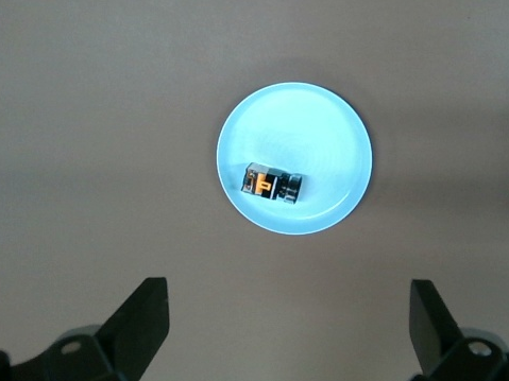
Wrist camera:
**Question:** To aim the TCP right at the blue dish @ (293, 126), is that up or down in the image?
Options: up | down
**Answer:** up

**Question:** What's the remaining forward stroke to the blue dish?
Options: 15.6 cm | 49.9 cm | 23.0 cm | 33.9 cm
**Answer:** 33.9 cm

